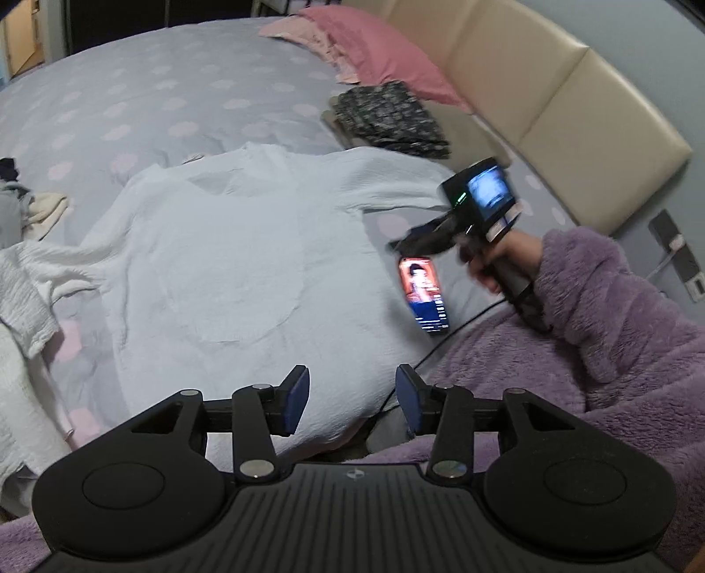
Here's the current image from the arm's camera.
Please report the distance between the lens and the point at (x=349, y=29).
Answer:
Around 89.2 cm.
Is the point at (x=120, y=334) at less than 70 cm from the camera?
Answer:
Yes.
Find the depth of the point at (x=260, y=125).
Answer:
Around 69.3 cm.
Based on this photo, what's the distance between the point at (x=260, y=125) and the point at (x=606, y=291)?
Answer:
Around 76.2 cm.
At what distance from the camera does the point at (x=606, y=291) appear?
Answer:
Around 26.8 cm.
